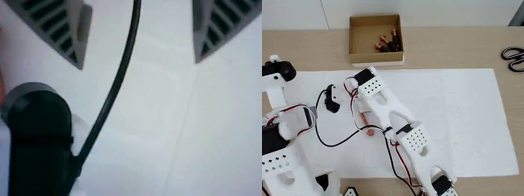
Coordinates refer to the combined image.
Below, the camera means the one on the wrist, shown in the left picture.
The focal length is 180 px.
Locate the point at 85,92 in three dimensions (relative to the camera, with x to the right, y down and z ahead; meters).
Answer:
(-0.069, -0.008, 0.279)

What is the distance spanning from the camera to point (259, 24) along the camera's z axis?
0.896 feet

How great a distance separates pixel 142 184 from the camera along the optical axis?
27.0 centimetres

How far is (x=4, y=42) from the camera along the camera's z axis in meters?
0.29

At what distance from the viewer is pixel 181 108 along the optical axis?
273 millimetres

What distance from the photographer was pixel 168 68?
0.28 meters

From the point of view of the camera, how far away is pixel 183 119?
0.27 metres

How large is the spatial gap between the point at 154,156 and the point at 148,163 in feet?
0.04

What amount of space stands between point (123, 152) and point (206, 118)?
0.13 meters

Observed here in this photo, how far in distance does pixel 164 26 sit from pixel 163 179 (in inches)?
8.90

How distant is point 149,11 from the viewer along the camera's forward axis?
0.921 feet

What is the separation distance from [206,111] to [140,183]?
5.60 inches

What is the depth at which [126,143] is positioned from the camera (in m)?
0.27

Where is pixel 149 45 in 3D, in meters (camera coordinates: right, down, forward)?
(0.028, -0.079, 0.279)
